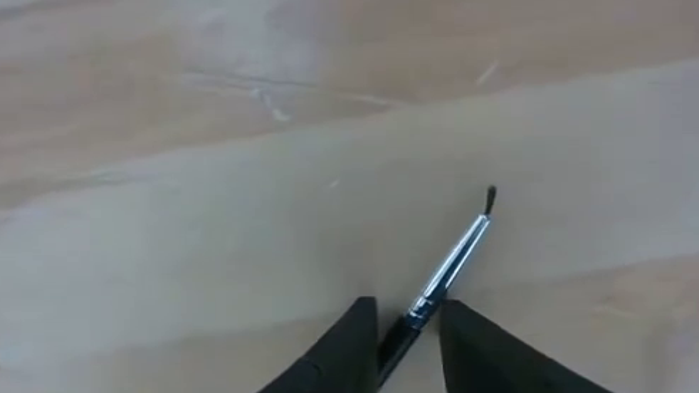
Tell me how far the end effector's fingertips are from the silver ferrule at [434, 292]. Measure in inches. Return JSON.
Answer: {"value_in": 0.3}
